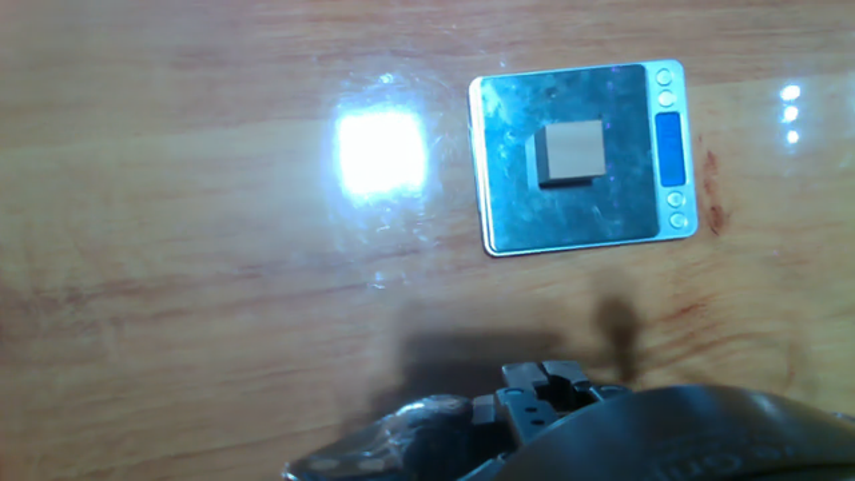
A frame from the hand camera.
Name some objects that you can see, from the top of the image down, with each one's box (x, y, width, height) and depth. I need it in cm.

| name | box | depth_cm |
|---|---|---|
| silver digital scale | [469, 60, 228, 197] | 32.2 |
| beige cube block | [536, 120, 71, 67] | 32.2 |

